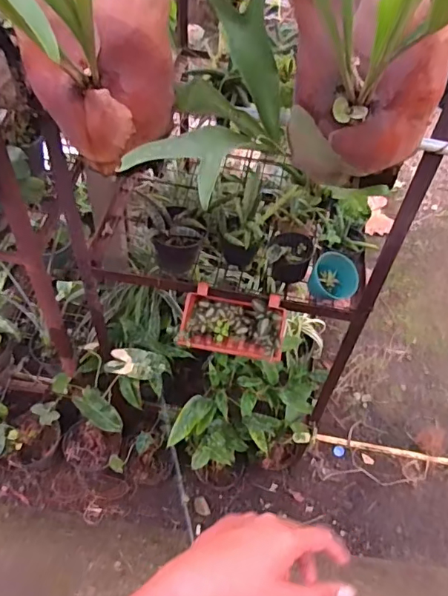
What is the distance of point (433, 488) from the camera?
154.6cm

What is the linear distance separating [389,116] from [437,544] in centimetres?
137.8

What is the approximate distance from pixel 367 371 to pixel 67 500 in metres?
1.121

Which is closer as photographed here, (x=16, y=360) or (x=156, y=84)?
(x=156, y=84)

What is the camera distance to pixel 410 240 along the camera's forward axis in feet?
7.135

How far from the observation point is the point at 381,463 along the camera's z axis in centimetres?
158.1

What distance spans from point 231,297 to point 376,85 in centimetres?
56.7

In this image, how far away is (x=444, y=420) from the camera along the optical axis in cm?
168.2

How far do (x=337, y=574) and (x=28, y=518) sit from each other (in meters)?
0.937

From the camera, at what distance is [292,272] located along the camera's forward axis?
106.6 cm

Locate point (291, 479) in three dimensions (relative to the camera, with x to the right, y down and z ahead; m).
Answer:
(0.218, 0.592, 1.536)

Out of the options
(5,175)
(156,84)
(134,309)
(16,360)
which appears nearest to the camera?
(156,84)

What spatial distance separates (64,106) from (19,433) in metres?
1.114

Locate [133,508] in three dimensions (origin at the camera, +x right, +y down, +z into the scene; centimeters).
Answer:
(-28.4, 67.0, 150.0)

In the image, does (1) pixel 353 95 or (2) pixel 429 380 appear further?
(2) pixel 429 380

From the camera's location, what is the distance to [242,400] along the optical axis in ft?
4.332

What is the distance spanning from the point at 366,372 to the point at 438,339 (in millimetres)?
359

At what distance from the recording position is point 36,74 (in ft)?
2.008

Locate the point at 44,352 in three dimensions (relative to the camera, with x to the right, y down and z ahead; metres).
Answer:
(-0.538, 0.171, 1.476)

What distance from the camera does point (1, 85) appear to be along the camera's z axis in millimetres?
682

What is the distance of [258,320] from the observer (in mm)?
1020

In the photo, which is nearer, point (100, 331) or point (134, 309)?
point (100, 331)

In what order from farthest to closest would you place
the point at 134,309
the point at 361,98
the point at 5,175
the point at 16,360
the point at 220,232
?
1. the point at 16,360
2. the point at 134,309
3. the point at 220,232
4. the point at 5,175
5. the point at 361,98
